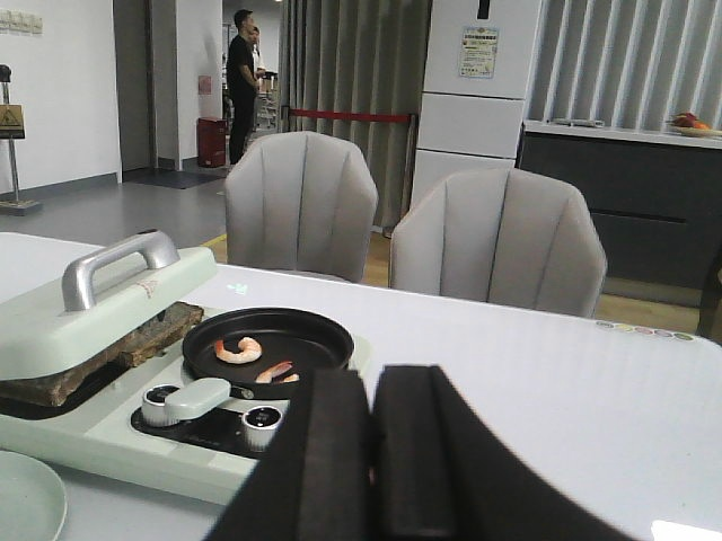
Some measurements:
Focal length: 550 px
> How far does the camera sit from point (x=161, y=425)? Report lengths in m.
~0.433 meters
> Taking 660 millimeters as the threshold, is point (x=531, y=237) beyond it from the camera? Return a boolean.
True
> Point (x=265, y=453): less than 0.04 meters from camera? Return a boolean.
False
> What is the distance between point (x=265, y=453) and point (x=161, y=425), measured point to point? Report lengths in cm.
~38.8 centimeters
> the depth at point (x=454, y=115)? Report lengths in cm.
~320.8 centimeters
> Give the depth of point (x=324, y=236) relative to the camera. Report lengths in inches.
~73.4 inches
